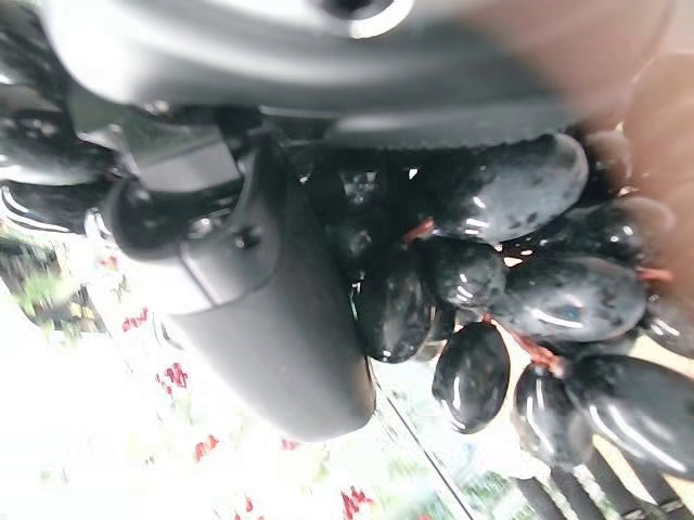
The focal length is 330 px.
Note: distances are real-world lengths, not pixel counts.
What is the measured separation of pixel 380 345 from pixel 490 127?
0.194 ft

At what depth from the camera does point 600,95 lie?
0.065 m

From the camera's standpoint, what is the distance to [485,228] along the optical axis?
7.8cm

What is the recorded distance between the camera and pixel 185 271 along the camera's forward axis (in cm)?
5.9

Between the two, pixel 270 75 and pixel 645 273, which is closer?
pixel 270 75

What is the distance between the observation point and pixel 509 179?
7.4 cm

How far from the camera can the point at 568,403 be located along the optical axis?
9.6 cm

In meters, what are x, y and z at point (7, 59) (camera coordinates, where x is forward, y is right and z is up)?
(0.061, -0.065, 0.041)

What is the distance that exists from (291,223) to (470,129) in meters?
0.039

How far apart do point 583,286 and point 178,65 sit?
0.100m

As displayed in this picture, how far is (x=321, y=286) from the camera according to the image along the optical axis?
76 mm

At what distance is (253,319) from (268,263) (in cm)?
1.3

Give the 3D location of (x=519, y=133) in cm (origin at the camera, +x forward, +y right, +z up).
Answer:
(6.7, 3.6, 2.8)

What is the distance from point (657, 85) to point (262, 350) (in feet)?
0.479

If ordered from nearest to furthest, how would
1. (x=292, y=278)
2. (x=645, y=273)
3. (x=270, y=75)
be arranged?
(x=270, y=75)
(x=292, y=278)
(x=645, y=273)

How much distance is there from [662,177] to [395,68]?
0.100 m

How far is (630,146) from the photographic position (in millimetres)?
98

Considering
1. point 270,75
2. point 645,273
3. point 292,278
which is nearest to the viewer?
point 270,75

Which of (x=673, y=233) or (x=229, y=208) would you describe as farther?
(x=673, y=233)

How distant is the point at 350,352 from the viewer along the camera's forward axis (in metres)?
0.091

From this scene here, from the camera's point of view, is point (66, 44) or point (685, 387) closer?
point (66, 44)

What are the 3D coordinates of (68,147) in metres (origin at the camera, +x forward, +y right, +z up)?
(0.073, -0.062, 0.027)

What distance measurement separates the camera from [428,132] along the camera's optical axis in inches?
2.25
